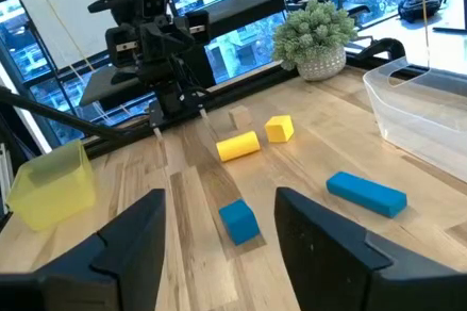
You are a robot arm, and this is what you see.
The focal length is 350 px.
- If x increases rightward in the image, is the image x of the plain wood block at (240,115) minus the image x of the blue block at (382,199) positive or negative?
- Negative
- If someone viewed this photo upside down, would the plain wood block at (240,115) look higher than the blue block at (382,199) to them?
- No
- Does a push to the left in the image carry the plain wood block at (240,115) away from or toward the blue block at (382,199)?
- Away from
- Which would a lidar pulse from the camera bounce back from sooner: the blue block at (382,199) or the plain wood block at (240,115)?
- The blue block
